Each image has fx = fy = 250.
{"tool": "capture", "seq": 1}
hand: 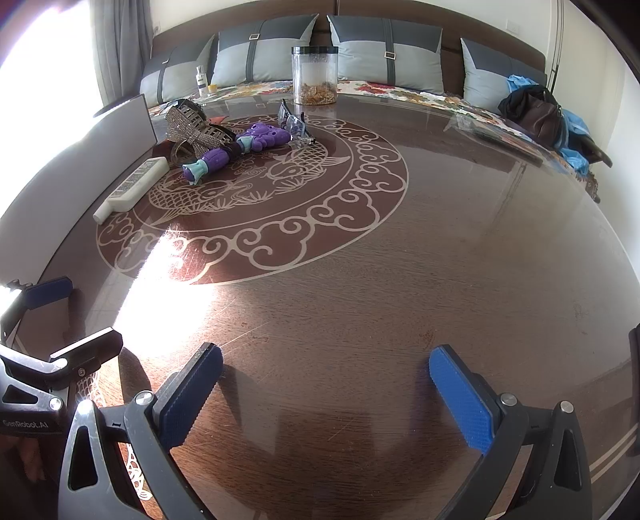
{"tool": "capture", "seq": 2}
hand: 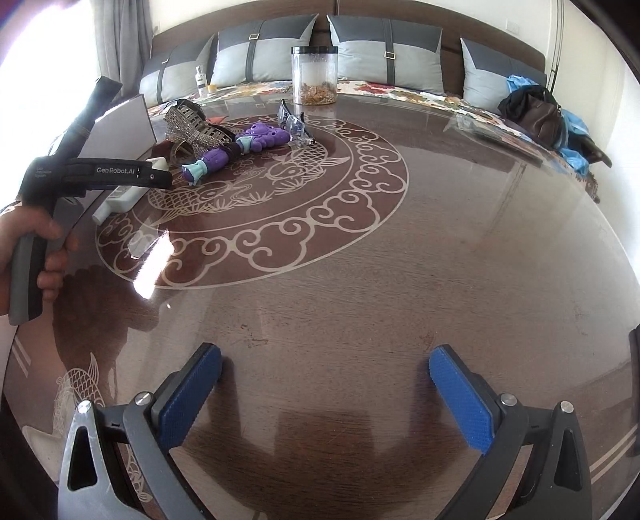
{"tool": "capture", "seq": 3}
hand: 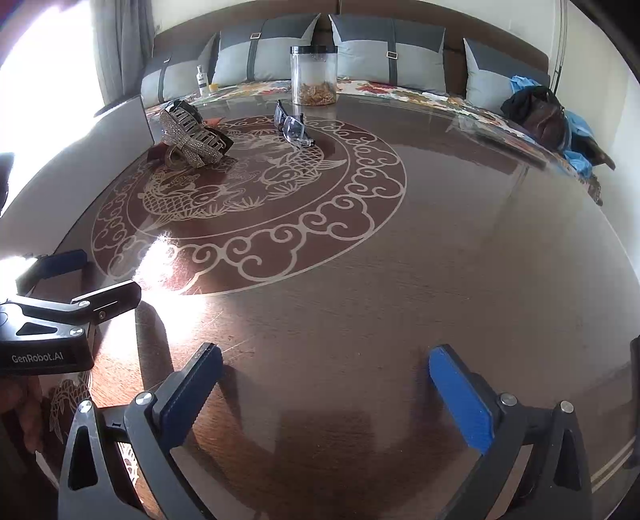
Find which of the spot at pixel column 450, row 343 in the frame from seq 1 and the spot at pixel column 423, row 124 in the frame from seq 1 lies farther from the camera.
the spot at pixel column 423, row 124 in the frame from seq 1
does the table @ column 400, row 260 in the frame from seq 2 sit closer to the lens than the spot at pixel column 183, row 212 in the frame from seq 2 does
yes
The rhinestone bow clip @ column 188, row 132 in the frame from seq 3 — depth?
~191 mm
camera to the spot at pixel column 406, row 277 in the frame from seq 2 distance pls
~141 mm
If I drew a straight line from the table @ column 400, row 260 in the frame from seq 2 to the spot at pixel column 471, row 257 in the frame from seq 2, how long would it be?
~56 mm
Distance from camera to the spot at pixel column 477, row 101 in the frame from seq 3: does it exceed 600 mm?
yes
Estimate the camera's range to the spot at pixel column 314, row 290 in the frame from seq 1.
~135 mm
